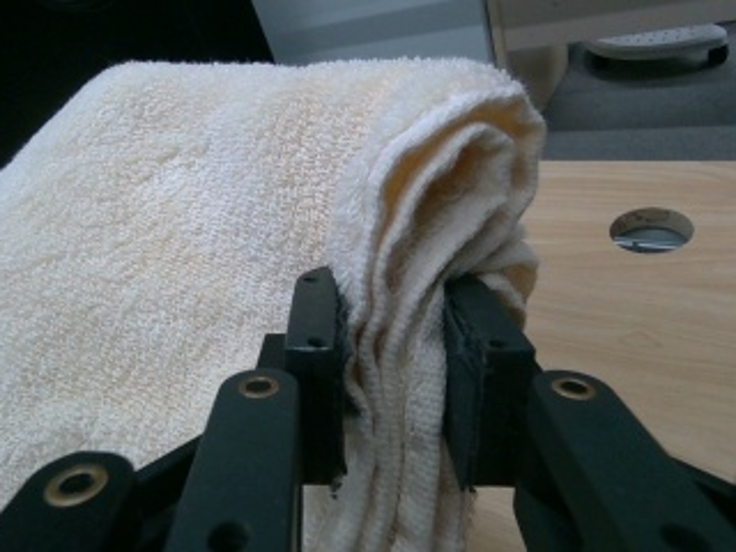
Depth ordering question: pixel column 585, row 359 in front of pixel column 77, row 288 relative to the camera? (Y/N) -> N.
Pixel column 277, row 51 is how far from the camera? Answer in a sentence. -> I'd estimate 60.2 inches.
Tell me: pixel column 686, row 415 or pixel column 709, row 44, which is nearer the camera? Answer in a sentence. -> The closer one is pixel column 686, row 415.
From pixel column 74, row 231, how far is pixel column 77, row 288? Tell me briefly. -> Looks like 0.7 inches.
